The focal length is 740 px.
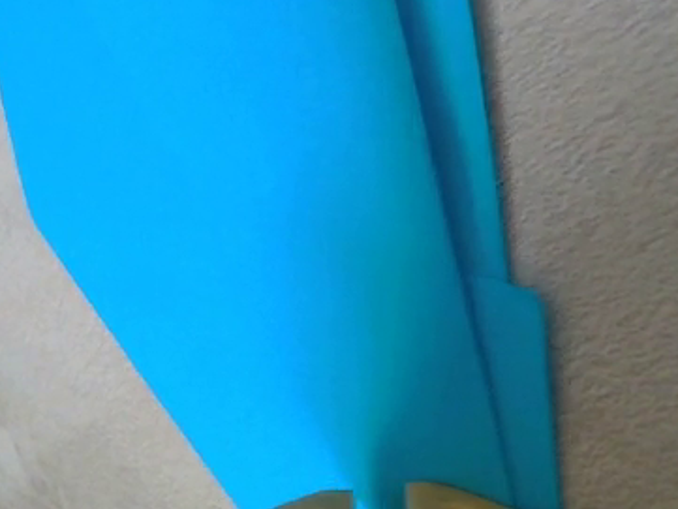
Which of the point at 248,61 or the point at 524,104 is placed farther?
the point at 248,61

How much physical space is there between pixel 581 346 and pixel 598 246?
1.0 cm

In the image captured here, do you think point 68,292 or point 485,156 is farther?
point 68,292

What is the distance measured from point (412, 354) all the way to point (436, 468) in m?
0.01

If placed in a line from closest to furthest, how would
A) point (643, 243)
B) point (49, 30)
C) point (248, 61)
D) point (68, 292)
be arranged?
point (643, 243)
point (248, 61)
point (49, 30)
point (68, 292)

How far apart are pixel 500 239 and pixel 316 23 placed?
0.097 ft

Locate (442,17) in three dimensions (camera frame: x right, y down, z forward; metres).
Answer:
(0.009, -0.022, 0.067)

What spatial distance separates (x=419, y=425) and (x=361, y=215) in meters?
0.03

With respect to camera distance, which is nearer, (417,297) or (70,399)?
(417,297)

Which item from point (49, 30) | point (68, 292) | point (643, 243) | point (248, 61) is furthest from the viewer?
point (68, 292)

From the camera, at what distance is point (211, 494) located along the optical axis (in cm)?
13.3

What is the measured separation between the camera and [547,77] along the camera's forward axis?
0.06 metres

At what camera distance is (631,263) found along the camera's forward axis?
0.06 meters

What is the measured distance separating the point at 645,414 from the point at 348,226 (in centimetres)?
3.7

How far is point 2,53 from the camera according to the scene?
12.9cm

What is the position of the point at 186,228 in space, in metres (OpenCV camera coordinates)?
(-0.022, -0.004, 0.109)

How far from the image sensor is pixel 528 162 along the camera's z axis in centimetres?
6.7

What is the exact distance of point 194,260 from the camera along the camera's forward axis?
4.34 inches

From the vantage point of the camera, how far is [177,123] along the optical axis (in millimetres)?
101

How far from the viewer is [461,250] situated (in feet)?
0.24

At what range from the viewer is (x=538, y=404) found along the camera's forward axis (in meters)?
0.07

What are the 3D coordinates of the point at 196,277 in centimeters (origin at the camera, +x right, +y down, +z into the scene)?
(-2.1, 0.3, 11.1)

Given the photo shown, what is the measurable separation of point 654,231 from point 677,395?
0.01 meters
